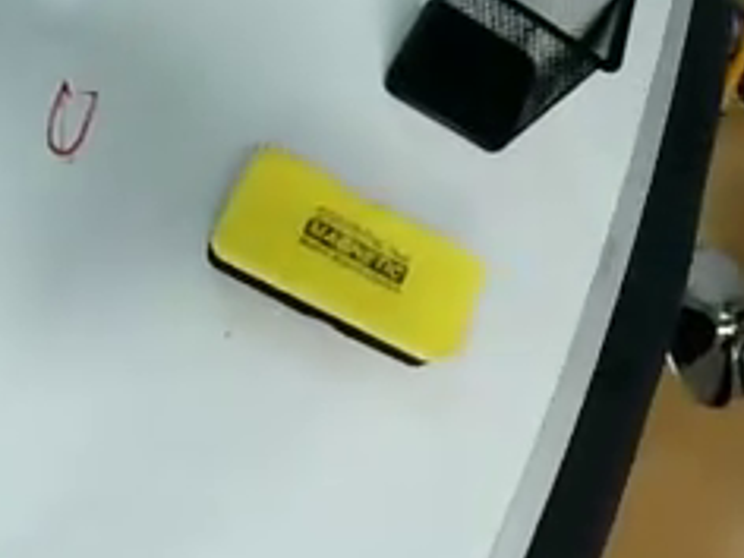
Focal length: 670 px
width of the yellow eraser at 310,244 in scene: 5.3 cm
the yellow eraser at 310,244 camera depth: 26.2 cm
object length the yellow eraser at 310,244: 11.2 cm
